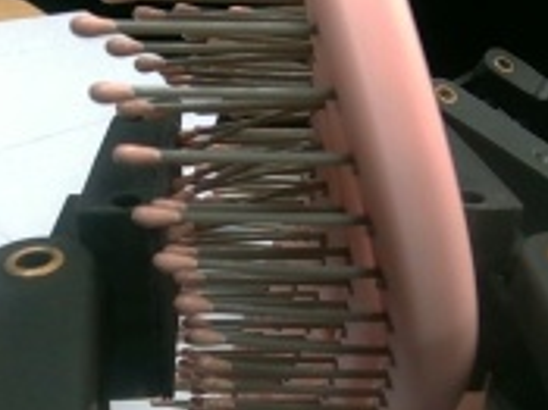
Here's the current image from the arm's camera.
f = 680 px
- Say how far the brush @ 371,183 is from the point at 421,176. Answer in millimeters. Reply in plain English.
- Roughly 5 mm in a straight line.
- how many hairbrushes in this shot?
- Just one.
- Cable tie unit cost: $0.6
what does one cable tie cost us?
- One cable tie costs $0.6.
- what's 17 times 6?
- 102
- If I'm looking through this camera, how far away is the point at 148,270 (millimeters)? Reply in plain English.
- That's 84 mm.
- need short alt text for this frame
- Close-up side view of a pink-backed hairbrush with ball-tipped bristles, with dark gripper parts around it.
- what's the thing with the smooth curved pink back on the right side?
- It's a hairbrush seen from the side.
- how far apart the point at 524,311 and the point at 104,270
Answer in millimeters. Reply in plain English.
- Straight line: 49 mm.
